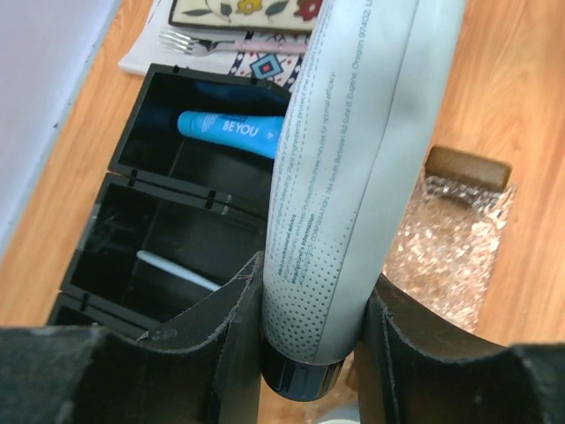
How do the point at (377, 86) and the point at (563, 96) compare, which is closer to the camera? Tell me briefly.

Looks like the point at (377, 86).

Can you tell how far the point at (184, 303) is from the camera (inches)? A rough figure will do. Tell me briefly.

The depth is 16 inches.

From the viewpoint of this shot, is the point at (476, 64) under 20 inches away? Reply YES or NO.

YES.

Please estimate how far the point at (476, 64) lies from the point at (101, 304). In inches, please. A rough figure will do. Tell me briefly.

~17 inches

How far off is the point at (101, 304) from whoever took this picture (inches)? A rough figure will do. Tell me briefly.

It's about 14 inches away.

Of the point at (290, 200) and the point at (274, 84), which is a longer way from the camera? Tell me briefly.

The point at (274, 84) is the farther one.

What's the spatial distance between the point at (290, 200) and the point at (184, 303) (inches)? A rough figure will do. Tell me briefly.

Just about 14 inches.

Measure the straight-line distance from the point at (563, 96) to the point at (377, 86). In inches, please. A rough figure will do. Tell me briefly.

Somewhere around 14 inches.

